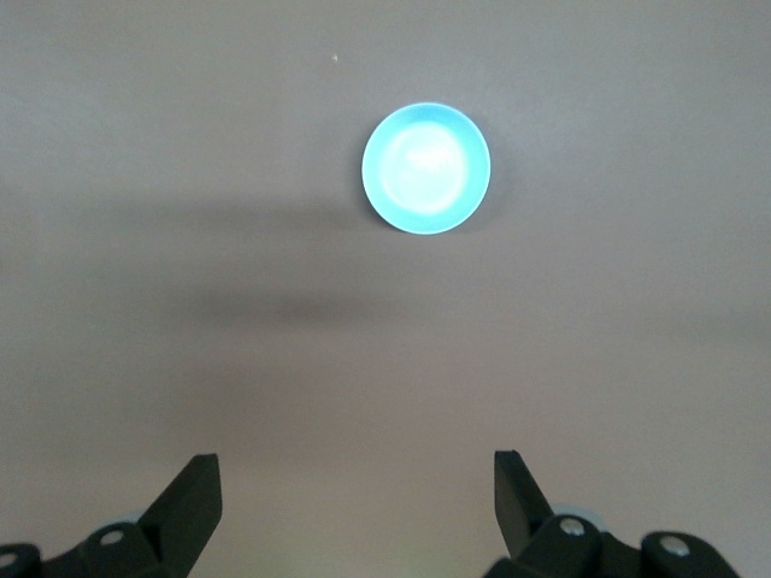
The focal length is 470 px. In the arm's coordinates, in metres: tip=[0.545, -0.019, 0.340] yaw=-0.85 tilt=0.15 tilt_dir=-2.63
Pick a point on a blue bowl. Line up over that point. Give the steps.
Blue bowl: at (427, 155)
Spot straight below the gripper: (384, 264)
Offset right in the image ≈ 0.043 m
Offset up in the image ≈ 0.111 m
Image right, in the arm's axes = (cos(yaw), sin(yaw)) = (cos(-0.85), sin(-0.85)) = (0.660, -0.751)
Image up, in the arm's axes = (-sin(yaw), cos(yaw)) = (0.751, 0.660)
Move = offset right × image right + offset up × image up = 0.043 × (0.660, -0.751) + 0.111 × (0.751, 0.660) = (0.112, 0.041) m
New position = tip + move = (0.545, -0.019) + (0.112, 0.041) = (0.657, 0.022) m
Length of the move = √(0.112² + 0.041²) = 0.119 m
Lined up already (within 0.02 m)? 0.119 ≥ 0.02, so no
